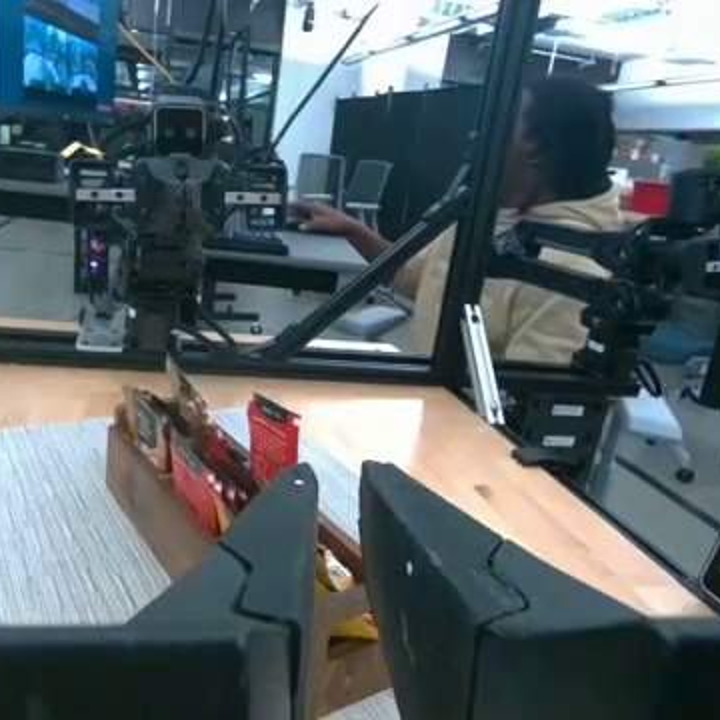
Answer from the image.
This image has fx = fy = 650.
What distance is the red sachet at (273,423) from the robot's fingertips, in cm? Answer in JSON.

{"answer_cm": 26.5}

